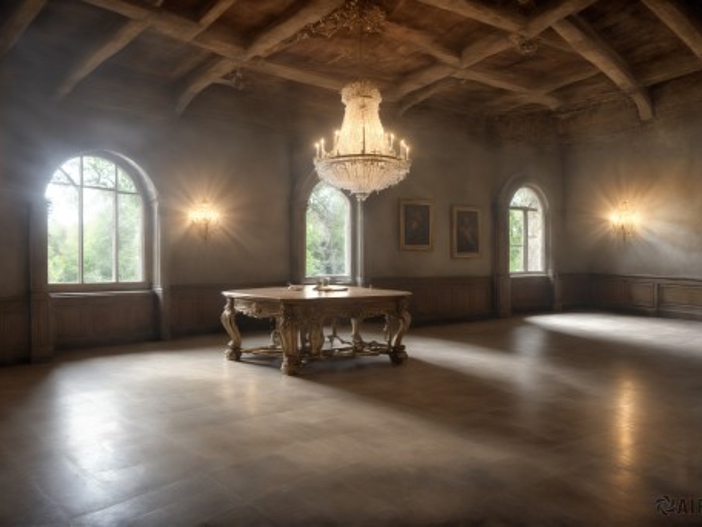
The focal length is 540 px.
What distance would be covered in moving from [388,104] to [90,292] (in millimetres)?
6032

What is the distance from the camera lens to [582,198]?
40.7ft

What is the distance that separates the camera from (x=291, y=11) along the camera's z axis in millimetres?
6430

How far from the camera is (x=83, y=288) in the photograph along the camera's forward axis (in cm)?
781

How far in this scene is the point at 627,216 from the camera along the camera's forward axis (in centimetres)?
1164

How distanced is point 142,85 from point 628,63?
7.72 metres

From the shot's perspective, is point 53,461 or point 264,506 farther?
point 53,461

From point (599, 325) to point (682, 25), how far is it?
5.06 metres

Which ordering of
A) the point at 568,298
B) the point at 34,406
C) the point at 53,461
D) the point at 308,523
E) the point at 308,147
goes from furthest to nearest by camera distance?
the point at 568,298 > the point at 308,147 > the point at 34,406 > the point at 53,461 > the point at 308,523

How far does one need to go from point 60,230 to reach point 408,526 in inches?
270

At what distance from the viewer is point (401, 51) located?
7.82 m

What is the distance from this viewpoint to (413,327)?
1014 cm

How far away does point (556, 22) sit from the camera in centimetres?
674

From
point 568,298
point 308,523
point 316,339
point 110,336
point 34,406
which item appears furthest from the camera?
point 568,298

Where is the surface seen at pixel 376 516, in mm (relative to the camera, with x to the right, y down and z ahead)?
(127, 1280, 2740)

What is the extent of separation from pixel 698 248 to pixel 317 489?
33.5 ft

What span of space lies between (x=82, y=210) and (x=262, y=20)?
3.75 meters

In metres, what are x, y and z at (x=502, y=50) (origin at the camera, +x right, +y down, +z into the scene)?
(2.11, -2.98, 7.63)

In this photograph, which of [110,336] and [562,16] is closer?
[562,16]

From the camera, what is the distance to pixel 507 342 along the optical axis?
8.20 metres

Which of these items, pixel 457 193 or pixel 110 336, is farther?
pixel 457 193

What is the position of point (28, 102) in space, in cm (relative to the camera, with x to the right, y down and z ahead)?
(-426, -213, 702)

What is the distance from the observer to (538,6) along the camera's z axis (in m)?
6.55
